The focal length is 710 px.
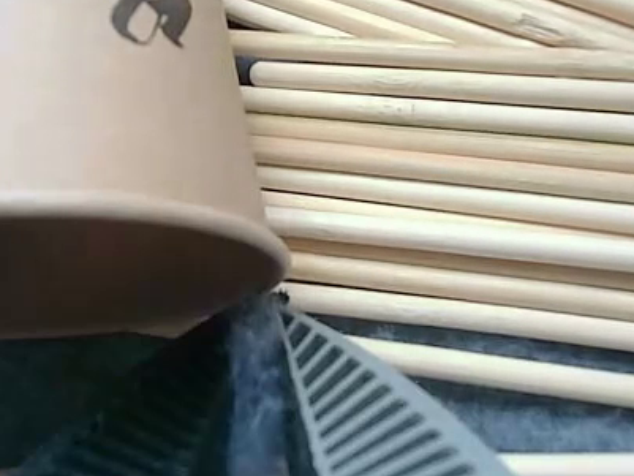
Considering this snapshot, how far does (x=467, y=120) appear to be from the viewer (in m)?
0.139

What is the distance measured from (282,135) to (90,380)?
0.064m

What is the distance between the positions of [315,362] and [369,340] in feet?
0.093

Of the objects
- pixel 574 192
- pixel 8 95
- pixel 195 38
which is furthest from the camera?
pixel 574 192

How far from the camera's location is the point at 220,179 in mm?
91

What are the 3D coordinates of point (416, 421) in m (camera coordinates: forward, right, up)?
(0.095, 0.013, -0.024)

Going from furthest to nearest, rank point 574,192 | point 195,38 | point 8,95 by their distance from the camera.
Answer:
point 574,192, point 195,38, point 8,95

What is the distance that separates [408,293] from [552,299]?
2.6cm

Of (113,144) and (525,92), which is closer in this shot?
(113,144)

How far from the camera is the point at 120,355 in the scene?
147 millimetres

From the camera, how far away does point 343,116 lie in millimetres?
144

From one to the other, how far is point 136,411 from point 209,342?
0.075 ft

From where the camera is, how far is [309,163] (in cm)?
14.3

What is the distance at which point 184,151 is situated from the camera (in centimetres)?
8.7

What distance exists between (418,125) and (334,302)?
39 mm

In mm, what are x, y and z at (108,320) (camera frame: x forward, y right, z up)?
(128, -38, -15)

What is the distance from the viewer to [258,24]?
0.492 ft

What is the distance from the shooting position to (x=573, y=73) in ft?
0.456

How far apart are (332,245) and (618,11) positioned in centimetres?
7.2

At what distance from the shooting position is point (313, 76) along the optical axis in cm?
14.4

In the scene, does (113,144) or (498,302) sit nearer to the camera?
(113,144)

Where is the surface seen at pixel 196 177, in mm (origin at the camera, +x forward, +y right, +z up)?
(86, -15, 7)

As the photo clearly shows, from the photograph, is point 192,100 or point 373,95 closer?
point 192,100
